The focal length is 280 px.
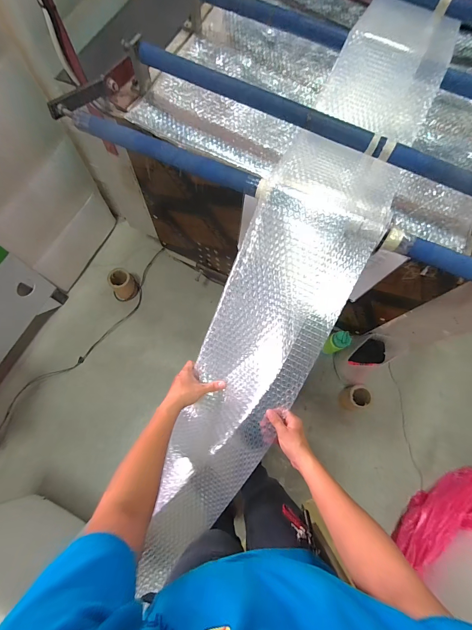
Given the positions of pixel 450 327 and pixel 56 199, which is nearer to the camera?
pixel 450 327

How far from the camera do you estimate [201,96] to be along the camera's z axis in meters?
0.729

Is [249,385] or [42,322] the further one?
[42,322]

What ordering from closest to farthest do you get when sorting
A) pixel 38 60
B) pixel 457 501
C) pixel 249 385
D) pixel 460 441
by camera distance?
pixel 249 385
pixel 38 60
pixel 457 501
pixel 460 441

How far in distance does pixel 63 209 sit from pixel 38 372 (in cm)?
75.0

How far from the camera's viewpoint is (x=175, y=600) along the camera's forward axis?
0.702 feet

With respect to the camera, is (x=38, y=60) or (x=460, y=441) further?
(x=460, y=441)

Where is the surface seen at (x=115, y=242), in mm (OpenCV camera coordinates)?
(-631, -374, 1458)

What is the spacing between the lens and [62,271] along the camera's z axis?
4.079 feet

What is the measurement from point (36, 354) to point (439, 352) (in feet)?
6.018

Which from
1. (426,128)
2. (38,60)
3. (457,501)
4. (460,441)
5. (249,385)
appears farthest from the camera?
(460,441)

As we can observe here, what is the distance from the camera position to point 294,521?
0.524 meters

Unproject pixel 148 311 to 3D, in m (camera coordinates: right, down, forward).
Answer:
(-0.402, -0.010, 1.263)

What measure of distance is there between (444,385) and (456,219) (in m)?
0.925

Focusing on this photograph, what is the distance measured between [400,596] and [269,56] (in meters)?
1.128

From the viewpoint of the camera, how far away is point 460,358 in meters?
1.266

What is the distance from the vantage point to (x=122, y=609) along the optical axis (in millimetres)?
191

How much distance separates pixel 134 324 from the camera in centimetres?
125.3

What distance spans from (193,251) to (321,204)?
0.694 metres

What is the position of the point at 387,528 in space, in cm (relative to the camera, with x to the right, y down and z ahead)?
(60.0, 85.1, 106.6)

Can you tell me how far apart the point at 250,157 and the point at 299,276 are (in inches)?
13.36

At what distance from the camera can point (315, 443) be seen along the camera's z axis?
118.4 centimetres

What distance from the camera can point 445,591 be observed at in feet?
2.890
